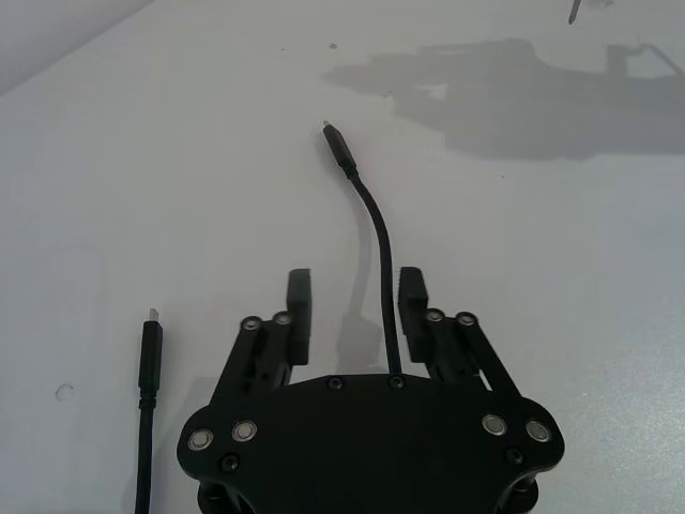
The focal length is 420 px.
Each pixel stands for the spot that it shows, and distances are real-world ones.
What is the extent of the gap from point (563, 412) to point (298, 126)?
0.20 meters

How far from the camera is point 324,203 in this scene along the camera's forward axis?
22.3cm

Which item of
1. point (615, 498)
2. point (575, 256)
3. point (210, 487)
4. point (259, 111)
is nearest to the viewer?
point (210, 487)

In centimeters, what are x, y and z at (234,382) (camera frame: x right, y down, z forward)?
(-3.2, 3.9, 12.3)

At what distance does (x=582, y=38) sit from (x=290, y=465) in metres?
0.34

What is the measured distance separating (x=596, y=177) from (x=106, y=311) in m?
0.26

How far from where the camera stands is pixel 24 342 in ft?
0.63

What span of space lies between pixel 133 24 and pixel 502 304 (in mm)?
367

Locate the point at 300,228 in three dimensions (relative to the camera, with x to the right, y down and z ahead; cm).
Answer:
(-2.2, -1.1, 21.5)

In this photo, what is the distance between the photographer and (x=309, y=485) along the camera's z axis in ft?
0.28

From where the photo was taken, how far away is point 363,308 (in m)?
0.19

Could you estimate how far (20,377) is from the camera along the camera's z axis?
7.24 inches

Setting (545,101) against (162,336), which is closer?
(162,336)

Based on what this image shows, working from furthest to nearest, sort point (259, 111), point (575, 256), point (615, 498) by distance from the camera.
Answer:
point (259, 111), point (575, 256), point (615, 498)

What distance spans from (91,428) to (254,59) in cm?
25.3

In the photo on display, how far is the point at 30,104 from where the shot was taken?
0.29m

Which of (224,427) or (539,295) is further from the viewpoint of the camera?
(539,295)

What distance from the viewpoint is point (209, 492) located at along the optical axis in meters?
0.10

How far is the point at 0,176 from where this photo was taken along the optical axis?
0.25 metres

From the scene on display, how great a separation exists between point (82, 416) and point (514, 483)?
0.545ft

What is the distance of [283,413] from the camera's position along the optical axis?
0.336 feet

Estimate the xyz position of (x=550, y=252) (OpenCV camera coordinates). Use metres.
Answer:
(0.096, 0.001, 0.194)
